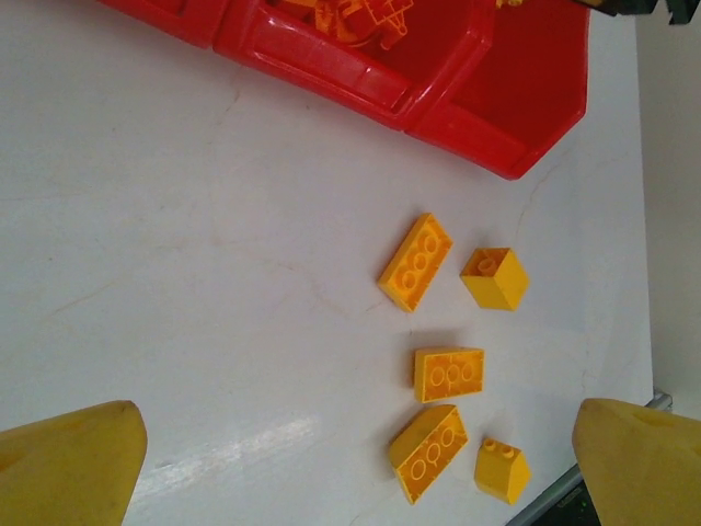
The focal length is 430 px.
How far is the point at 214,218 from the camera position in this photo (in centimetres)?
22.2

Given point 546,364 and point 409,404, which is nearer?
point 409,404

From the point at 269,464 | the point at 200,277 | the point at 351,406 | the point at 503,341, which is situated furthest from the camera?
the point at 503,341

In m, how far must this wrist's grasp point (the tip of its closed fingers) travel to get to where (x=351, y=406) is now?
0.190

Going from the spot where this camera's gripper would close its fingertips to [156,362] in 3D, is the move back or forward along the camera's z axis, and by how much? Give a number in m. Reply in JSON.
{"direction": "forward", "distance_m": 0.112}

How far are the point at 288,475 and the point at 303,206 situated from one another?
0.156 metres

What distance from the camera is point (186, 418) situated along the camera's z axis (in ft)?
0.700

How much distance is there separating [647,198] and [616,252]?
16.4 cm

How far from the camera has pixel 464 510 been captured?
342mm

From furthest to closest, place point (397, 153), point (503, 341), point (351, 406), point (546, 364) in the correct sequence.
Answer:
1. point (546, 364)
2. point (503, 341)
3. point (397, 153)
4. point (351, 406)

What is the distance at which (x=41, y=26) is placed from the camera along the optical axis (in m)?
0.178

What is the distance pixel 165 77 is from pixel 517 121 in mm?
244

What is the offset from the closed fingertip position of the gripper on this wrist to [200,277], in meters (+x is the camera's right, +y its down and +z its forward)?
(-0.078, -0.027, 0.124)

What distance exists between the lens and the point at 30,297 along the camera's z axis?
0.176 meters

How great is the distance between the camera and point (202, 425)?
0.715ft

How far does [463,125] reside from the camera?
275 mm

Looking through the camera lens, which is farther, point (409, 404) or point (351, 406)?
point (409, 404)

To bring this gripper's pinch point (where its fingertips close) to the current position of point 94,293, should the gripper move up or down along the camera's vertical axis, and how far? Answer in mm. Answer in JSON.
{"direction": "up", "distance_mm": 21}

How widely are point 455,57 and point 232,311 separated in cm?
18.1

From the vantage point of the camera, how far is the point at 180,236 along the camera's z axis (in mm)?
212

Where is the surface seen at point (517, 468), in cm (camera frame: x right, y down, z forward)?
(12.9, 16.0, 33.2)

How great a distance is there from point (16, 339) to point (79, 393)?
34 mm

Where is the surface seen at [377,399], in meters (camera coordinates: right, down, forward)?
(0.018, 0.091, 0.287)

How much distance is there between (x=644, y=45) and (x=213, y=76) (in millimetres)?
627

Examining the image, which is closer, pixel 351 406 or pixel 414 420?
pixel 351 406

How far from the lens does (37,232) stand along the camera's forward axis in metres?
0.177

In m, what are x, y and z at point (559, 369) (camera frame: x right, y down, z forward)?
(0.209, 0.108, 0.430)
